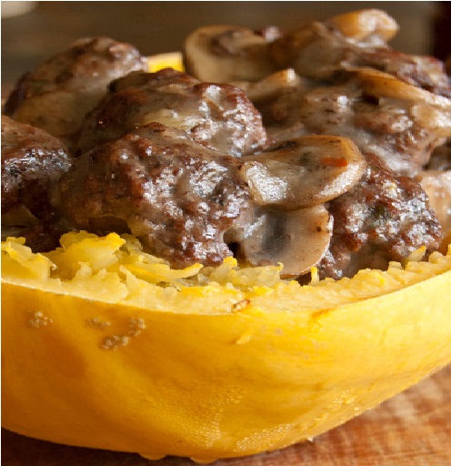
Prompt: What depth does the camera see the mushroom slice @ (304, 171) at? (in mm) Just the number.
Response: 262

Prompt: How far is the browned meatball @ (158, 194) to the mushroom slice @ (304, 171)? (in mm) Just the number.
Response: 37

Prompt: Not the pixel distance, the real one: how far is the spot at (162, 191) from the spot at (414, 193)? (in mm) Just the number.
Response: 67

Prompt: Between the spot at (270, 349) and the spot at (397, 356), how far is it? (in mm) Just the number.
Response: 36

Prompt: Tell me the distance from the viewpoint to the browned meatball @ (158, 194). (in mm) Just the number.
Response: 245

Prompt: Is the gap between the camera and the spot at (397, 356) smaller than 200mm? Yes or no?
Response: no

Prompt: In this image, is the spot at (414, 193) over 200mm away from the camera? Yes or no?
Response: yes

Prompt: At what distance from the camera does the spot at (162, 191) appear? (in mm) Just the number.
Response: 246

